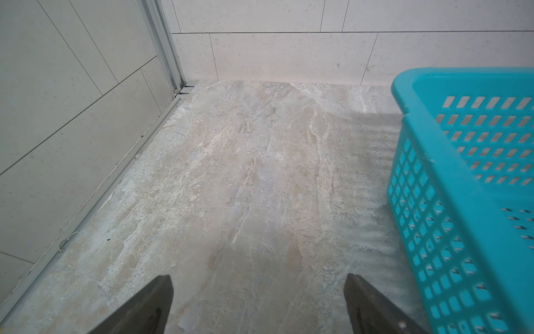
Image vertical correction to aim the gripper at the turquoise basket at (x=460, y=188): up
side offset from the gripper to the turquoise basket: right 10 centimetres
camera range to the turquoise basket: 9 centimetres
